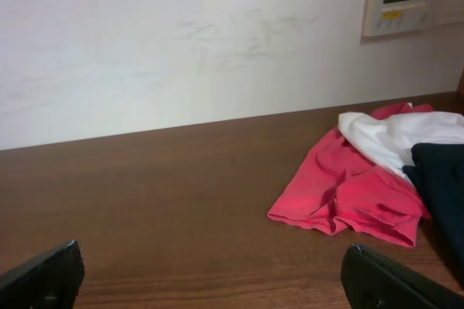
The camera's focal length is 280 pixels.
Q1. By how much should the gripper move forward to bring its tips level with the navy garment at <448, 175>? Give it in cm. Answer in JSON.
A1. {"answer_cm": 23}

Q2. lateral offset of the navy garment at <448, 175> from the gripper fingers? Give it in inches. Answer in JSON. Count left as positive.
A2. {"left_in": -11}

